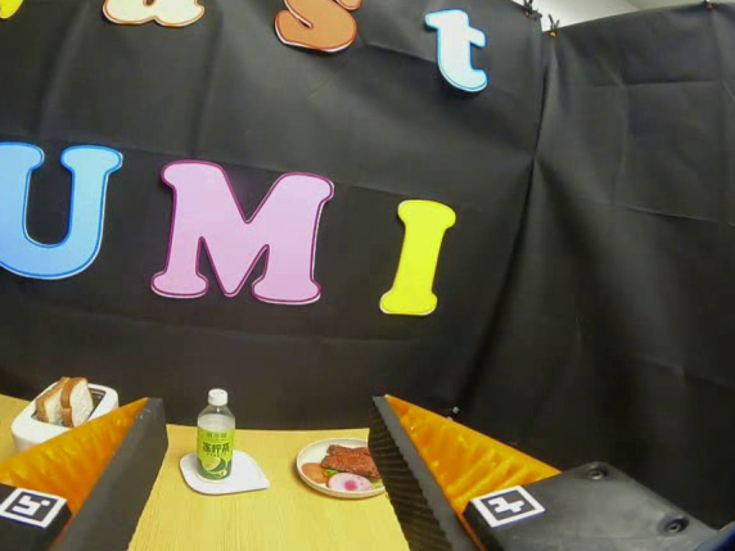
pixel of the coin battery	Not in this picture
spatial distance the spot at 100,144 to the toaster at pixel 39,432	63 centimetres
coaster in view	Yes
